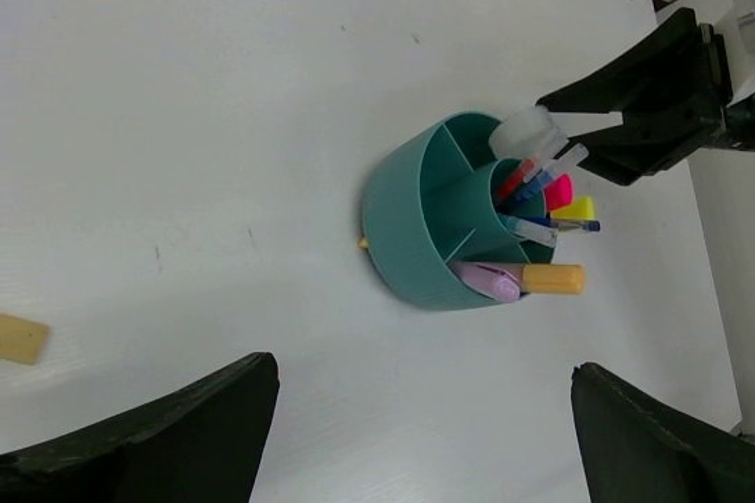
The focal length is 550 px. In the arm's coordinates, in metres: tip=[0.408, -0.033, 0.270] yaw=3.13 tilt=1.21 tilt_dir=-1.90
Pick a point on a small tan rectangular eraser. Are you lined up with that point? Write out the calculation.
Small tan rectangular eraser: pixel (22, 338)
Spot straight below the gripper: (179, 400)
Gap right in the image ≈ -0.085 m
Gap up in the image ≈ 0.029 m
Image right, in the arm's axes = (cos(yaw), sin(yaw)) = (cos(3.13), sin(3.13)) = (-1.000, 0.012)
Image up, in the arm's axes = (-sin(yaw), cos(yaw)) = (-0.012, -1.000)
Move = gap right · image right + gap up · image up = -0.085 · (-1.000, 0.012) + 0.029 · (-0.012, -1.000) = (0.085, -0.030) m
Target = tip + move = (0.408, -0.033) + (0.085, -0.030) = (0.493, -0.063) m
Distance to move = √(0.085² + (-0.030)²) = 0.090 m
Lined up (within 0.02 m)? 0.090 ≥ 0.02, so no
